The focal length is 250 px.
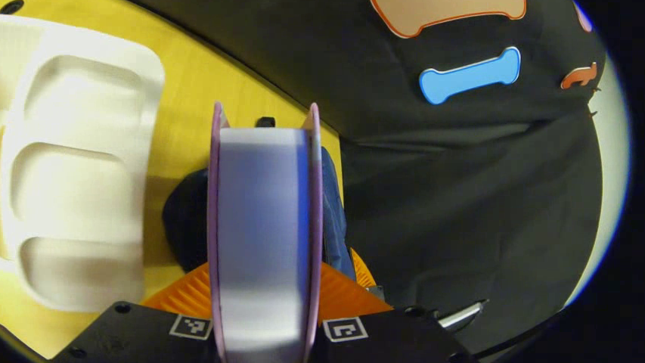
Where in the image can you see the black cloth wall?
[451, 199]

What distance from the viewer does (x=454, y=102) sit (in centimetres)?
54.8

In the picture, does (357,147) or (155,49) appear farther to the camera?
(357,147)

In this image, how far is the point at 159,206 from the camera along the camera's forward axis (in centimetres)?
28.9

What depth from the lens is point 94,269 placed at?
0.322 feet

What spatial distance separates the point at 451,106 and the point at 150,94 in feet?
2.202

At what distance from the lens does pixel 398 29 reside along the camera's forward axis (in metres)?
0.316

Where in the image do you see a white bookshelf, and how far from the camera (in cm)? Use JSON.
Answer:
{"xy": [72, 168], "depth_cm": 9.2}

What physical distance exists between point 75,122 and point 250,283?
6.11 inches

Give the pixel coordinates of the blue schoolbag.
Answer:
(333, 214)

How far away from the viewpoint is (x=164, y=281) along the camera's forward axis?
0.269 metres

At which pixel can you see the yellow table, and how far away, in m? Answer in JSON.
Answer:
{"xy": [193, 85], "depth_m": 0.358}

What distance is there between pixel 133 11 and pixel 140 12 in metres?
0.015

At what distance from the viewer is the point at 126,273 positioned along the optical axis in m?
0.118

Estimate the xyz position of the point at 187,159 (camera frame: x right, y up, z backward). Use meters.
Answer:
(-0.214, 0.038, -0.340)

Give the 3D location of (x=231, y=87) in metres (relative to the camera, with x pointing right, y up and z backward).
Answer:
(-0.181, 0.221, -0.437)

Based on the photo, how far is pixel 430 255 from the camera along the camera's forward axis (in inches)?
36.66

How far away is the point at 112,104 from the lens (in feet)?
0.363

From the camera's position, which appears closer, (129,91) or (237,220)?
(237,220)

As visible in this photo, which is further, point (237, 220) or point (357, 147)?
point (357, 147)

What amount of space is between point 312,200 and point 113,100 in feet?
0.517

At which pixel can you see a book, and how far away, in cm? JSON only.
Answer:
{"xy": [263, 244], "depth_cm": 7.4}
